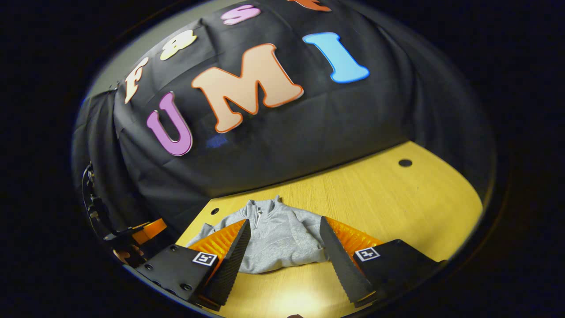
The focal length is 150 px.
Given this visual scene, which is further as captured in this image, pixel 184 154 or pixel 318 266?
pixel 184 154

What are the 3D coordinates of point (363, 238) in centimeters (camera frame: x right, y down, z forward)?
(6.8, 7.3, 8.9)

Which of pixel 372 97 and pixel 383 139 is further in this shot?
pixel 383 139

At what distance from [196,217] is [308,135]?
0.72 metres

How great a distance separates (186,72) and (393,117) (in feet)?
2.77

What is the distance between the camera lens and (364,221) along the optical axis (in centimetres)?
29.8

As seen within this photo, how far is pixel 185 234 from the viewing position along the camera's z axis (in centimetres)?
48.3

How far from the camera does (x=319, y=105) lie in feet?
1.39

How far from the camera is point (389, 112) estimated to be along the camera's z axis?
39.1cm

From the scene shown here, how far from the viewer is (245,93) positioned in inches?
16.31

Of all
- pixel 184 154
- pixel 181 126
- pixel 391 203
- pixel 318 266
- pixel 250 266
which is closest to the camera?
pixel 318 266

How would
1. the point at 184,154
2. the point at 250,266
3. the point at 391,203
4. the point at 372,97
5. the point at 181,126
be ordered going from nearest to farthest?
the point at 250,266 → the point at 391,203 → the point at 372,97 → the point at 181,126 → the point at 184,154

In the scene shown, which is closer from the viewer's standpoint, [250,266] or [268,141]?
[250,266]

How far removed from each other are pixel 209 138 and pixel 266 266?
1.686 ft

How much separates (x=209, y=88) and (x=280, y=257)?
0.62 metres

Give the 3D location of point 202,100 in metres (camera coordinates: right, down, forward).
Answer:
(-0.301, -0.262, 0.417)

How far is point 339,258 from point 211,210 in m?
0.73

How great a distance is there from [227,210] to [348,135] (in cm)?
62.7

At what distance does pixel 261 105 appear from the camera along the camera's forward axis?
0.44 meters

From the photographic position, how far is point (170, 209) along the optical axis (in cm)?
64.2

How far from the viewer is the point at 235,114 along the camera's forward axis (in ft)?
1.48

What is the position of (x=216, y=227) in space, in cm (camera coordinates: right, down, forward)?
(-25.4, 27.9, 44.0)

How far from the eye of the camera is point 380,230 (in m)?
0.25
